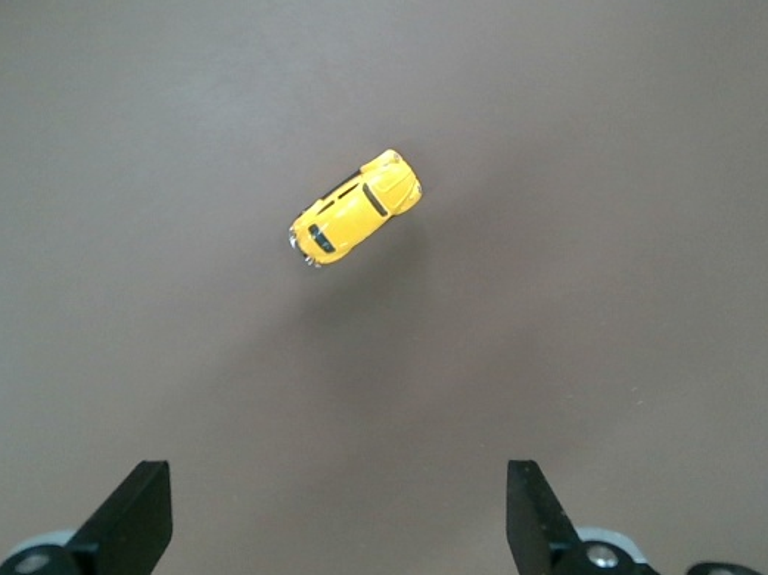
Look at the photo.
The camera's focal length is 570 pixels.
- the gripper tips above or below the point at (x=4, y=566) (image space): above
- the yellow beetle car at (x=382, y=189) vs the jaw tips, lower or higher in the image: higher
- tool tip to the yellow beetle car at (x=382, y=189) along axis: 28 centimeters
